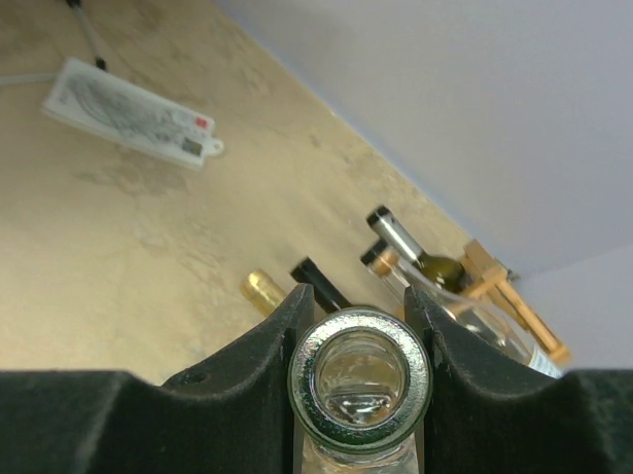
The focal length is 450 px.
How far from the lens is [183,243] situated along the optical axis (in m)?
0.55

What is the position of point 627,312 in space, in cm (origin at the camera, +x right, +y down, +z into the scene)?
(40.9, 9.9, 54.3)

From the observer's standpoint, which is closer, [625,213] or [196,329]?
[196,329]

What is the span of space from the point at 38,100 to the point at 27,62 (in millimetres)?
49

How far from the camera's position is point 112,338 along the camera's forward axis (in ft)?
1.58

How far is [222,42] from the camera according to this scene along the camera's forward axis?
0.67 meters

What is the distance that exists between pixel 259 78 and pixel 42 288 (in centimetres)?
39.8

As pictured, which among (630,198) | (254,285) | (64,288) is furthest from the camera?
(630,198)

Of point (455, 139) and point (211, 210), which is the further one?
point (455, 139)

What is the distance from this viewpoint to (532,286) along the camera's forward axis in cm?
74.9

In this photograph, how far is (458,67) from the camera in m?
0.56

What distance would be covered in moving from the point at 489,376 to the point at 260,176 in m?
0.57

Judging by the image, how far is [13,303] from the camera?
458 mm

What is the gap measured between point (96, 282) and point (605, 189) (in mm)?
641

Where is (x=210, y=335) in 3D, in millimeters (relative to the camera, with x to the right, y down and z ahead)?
(-119, 113, 522)

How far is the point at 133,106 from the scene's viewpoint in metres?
0.57

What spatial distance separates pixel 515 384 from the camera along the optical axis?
66 mm

